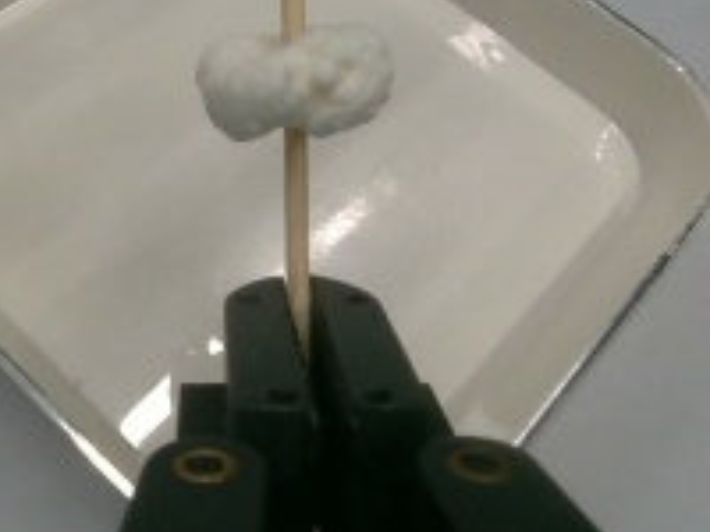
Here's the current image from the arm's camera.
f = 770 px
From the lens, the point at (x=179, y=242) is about 151 millimetres away.
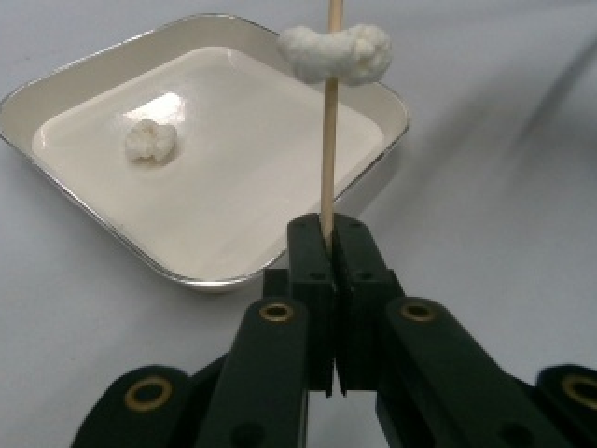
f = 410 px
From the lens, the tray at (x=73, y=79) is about 197 millimetres away.
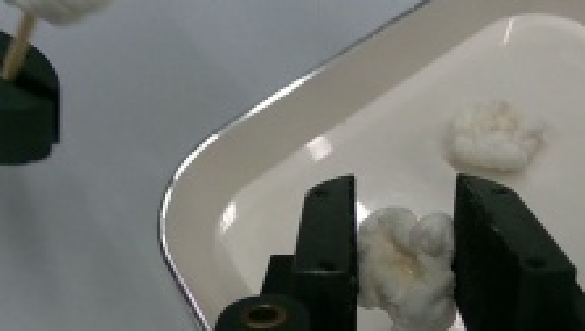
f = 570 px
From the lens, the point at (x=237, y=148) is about 164 millimetres away.
